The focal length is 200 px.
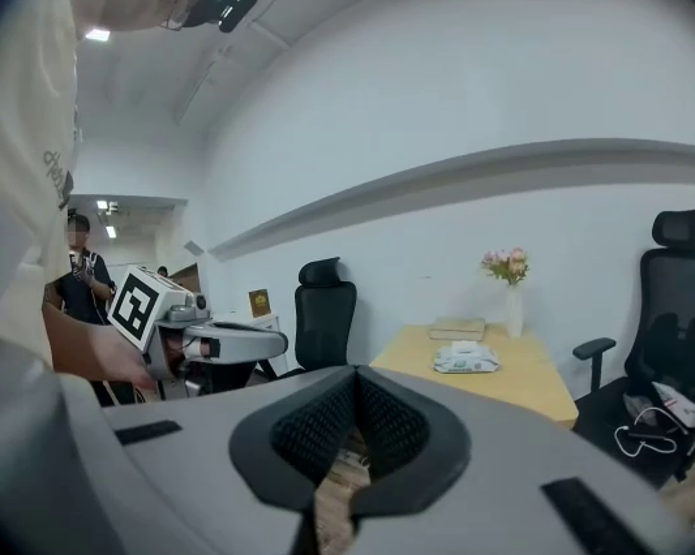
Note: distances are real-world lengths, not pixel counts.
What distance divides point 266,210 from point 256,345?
54.65 inches

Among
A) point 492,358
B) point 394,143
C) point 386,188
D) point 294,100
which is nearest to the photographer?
point 492,358

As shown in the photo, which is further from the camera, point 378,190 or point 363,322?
point 363,322

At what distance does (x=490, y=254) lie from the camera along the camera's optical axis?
24.99 inches

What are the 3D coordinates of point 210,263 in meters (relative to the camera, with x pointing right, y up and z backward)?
(-1.742, 0.165, -2.256)

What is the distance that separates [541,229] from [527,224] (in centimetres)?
7.0

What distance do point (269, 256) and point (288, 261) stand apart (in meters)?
0.268

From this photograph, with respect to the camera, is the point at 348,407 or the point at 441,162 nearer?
the point at 348,407

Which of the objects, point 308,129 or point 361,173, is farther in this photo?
point 308,129

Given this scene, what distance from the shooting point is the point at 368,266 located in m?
1.138

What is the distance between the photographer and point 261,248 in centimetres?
172.7

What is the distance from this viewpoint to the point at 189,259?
2.597m

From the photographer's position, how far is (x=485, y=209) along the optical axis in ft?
2.464

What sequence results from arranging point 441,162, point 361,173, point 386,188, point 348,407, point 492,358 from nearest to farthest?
point 348,407 < point 492,358 < point 441,162 < point 361,173 < point 386,188

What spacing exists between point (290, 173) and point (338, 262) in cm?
68.0

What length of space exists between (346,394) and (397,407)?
31mm

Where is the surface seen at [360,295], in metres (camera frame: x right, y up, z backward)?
(0.079, -0.108, -1.193)

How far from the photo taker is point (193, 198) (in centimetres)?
207.7

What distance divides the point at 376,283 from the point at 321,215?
1.925ft

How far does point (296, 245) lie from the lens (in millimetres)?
1455

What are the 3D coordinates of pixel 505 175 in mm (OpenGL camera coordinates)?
(709, 465, -673)

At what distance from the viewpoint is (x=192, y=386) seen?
0.589 feet

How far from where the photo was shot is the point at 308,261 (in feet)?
4.618
